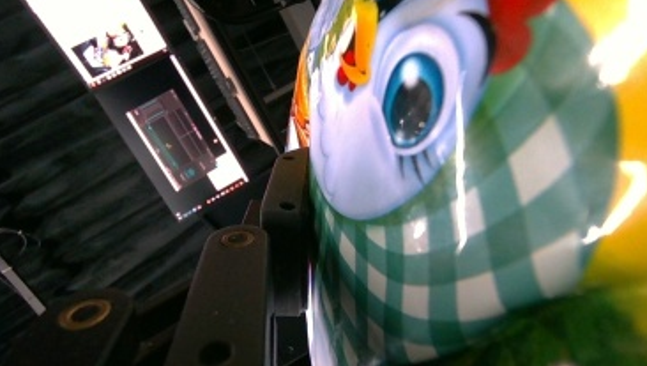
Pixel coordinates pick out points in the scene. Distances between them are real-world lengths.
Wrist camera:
line length the spot at (66, 55) to the spot at (41, 161): 0.71 metres
deeper of the spot at (207, 9) and the spot at (43, 214): the spot at (43, 214)
depth reading for the spot at (48, 52): 2.02 metres
nearer item, the spot at (66, 55) vs the spot at (41, 161): the spot at (66, 55)
the spot at (144, 117) z distance from camera: 1.80 metres
measured depth of the spot at (368, 296): 0.08 metres
